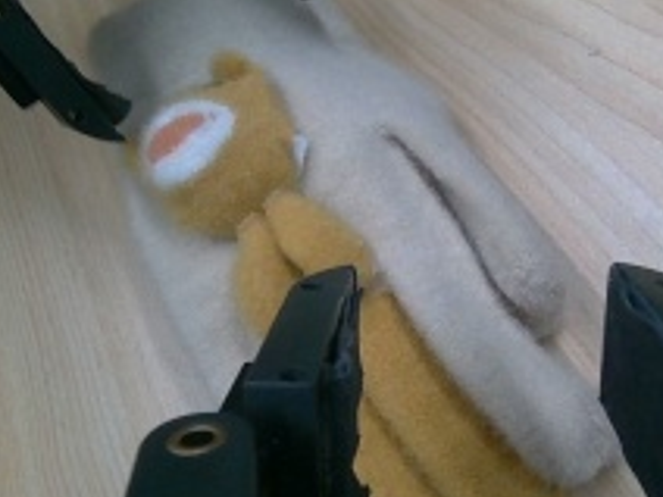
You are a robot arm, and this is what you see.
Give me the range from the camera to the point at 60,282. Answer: Looks like 236mm.
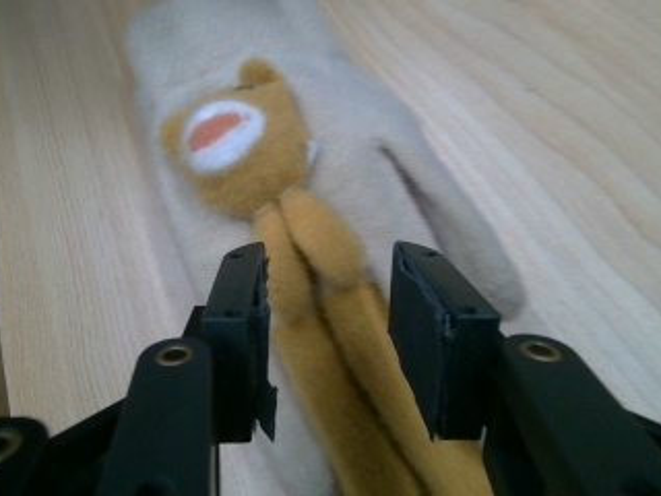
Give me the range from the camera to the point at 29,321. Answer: Looks like 165mm.
